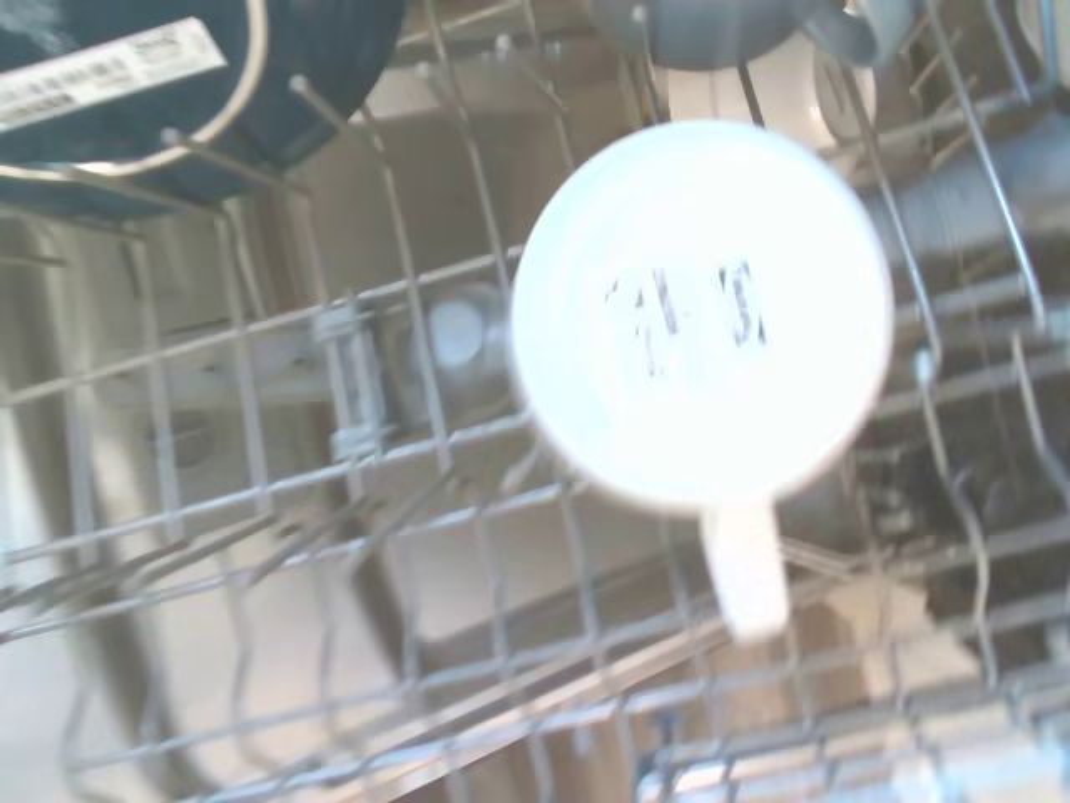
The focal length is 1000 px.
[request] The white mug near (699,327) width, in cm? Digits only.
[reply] 8.5
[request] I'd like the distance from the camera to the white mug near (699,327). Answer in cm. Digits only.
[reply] 23.1
